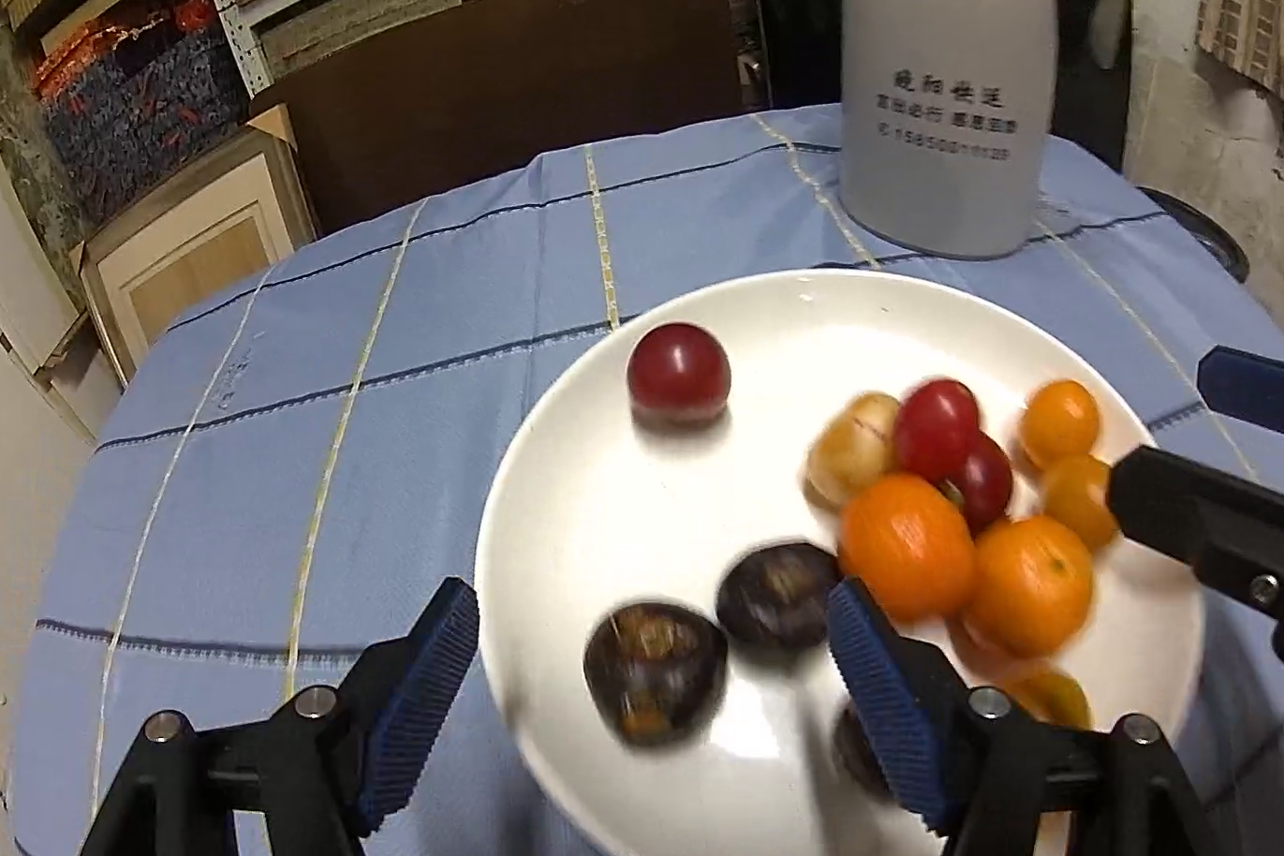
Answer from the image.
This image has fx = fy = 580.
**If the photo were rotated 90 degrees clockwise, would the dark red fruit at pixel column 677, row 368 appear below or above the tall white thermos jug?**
above

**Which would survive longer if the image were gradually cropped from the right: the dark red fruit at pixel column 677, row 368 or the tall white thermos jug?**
the dark red fruit

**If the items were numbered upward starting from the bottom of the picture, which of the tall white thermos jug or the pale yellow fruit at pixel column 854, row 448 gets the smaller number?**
the pale yellow fruit

